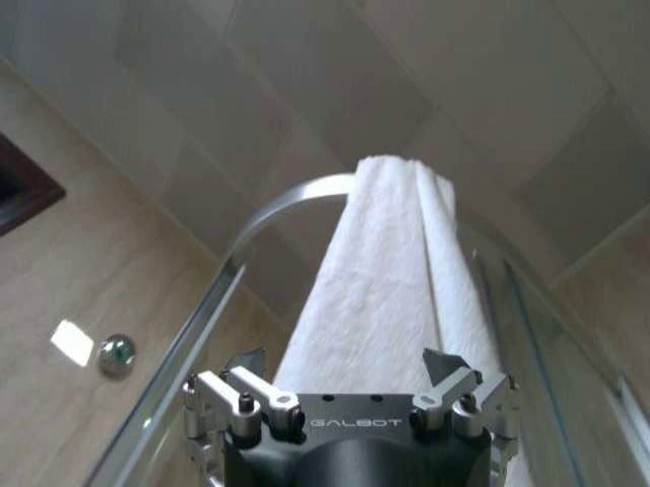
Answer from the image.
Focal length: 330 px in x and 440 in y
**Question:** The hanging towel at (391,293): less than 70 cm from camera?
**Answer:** Yep

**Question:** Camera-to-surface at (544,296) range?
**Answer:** About 70 cm

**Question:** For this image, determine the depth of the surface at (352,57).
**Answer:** About 94 cm

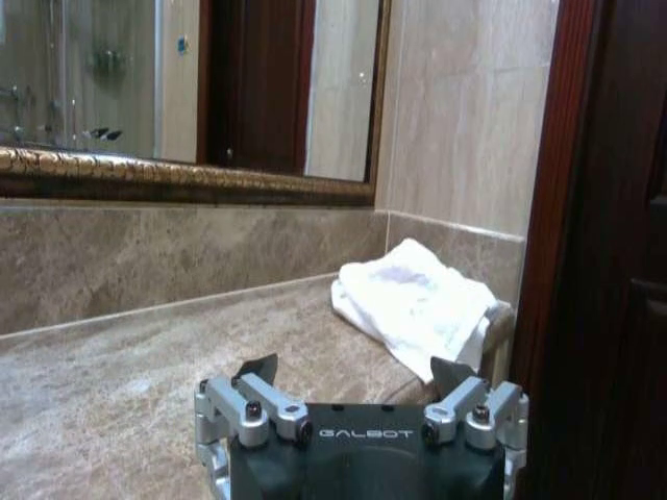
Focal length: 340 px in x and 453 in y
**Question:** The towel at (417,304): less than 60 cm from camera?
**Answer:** Yep

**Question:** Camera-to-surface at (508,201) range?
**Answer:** About 76 cm

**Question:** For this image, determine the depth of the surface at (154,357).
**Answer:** About 39 cm

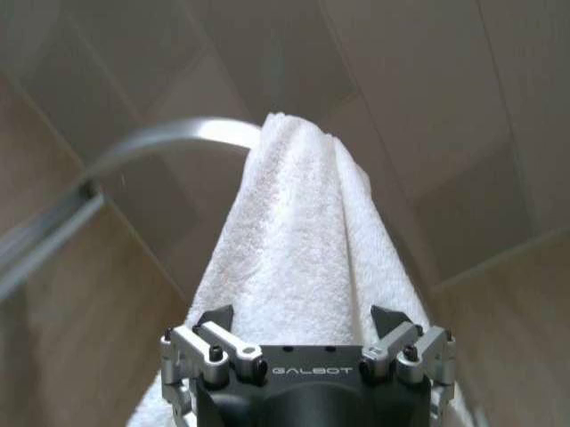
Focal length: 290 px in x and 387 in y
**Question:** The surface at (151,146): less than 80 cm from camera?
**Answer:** Yep

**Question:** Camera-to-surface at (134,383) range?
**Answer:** About 90 cm

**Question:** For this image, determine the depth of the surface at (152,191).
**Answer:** About 100 cm

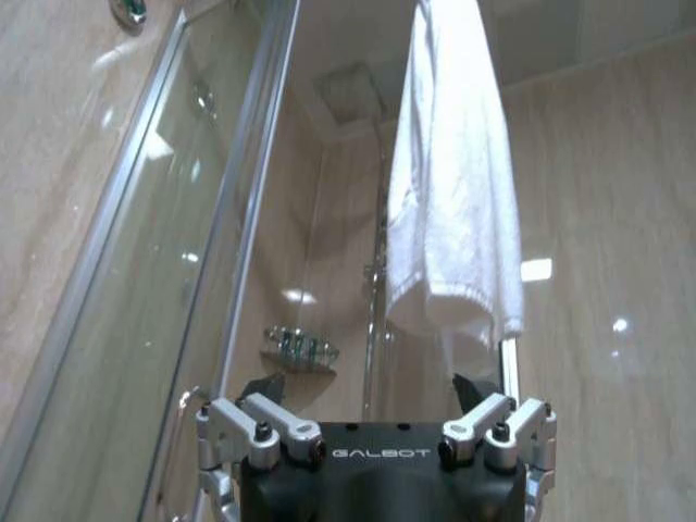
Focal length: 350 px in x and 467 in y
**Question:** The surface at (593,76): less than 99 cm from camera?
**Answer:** Nope

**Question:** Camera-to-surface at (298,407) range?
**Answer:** About 144 cm

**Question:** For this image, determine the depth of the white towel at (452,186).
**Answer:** About 58 cm

